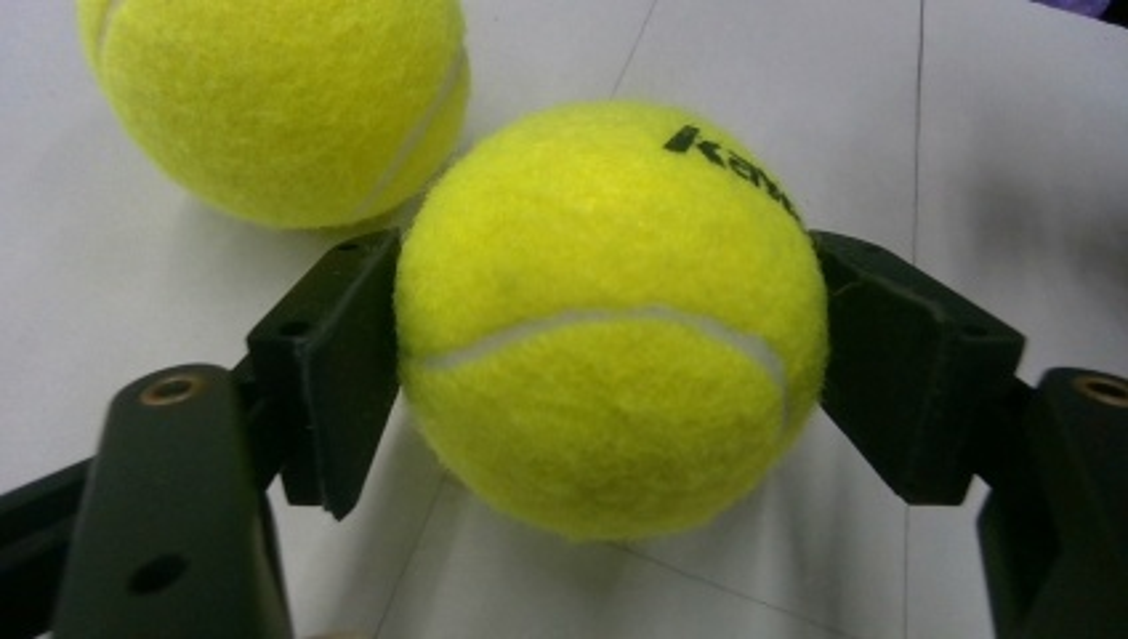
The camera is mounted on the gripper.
Let's figure out how wide the tennis ball at [613, 291] is. Answer: around 5.3 cm
camera to the tennis ball at [613, 291] distance pls Answer: around 5.9 cm
